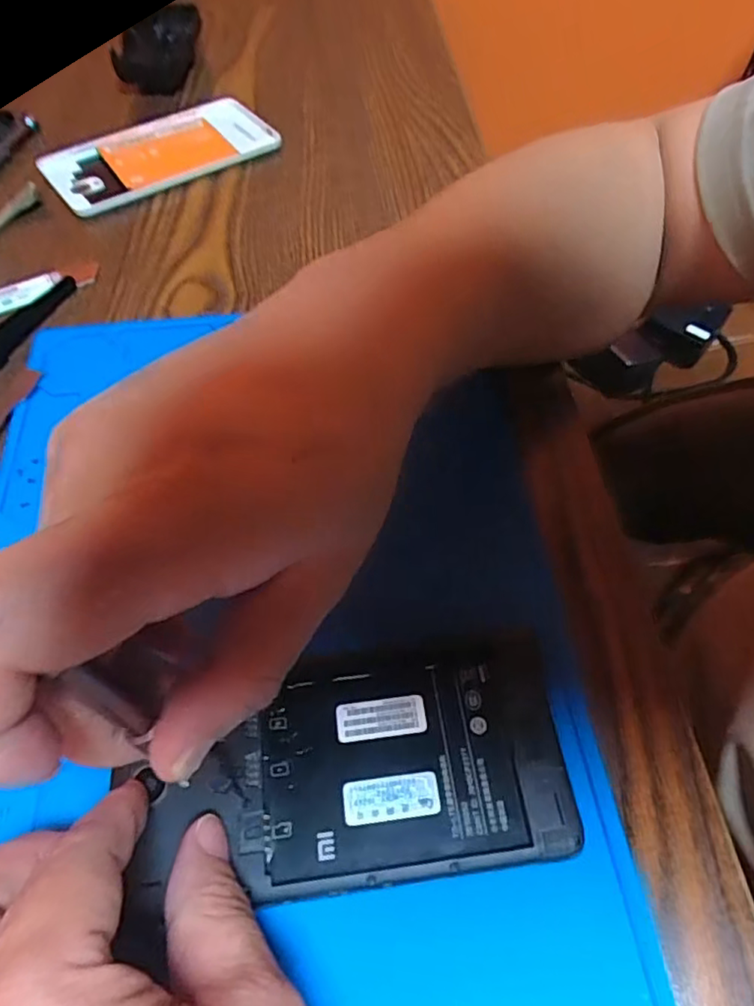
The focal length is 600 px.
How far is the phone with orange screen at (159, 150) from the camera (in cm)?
42.0
